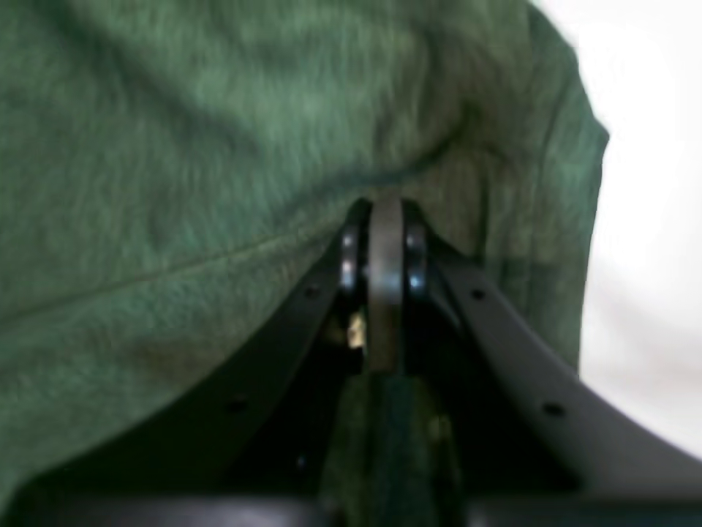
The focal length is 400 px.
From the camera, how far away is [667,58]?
10.3 cm

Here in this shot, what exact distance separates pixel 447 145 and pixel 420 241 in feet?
0.124

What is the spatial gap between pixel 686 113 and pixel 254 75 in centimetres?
12.7

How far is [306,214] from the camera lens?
0.127 meters

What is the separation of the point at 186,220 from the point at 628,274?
137mm

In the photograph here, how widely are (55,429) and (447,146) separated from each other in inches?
6.00

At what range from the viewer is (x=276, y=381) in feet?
0.207

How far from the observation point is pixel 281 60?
124mm

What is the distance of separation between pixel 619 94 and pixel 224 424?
12.8 centimetres

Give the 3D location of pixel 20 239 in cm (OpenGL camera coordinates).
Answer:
(-10.3, 0.7, -13.6)

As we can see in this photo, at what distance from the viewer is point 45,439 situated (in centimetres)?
13.8

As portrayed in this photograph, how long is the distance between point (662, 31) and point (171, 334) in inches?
6.74

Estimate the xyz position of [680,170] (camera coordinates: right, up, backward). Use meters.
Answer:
(0.095, 0.027, -0.106)

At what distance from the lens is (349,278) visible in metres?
0.091

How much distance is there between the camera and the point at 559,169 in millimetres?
106

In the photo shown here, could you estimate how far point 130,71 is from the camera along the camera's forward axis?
13.1cm

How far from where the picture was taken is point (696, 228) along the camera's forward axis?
107mm

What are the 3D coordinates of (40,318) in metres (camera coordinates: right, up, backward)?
(-0.099, -0.018, -0.139)
